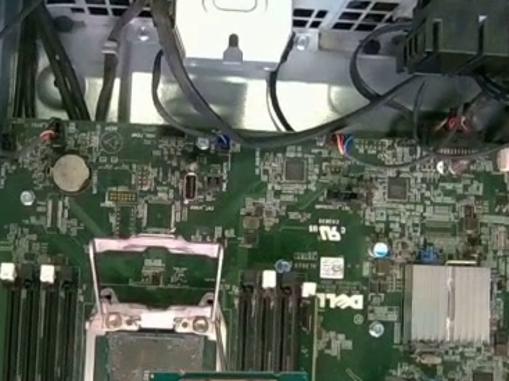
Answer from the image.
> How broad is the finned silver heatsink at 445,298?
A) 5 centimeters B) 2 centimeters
A
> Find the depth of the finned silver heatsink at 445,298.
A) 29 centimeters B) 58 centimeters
A
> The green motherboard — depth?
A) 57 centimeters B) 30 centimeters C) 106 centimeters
B
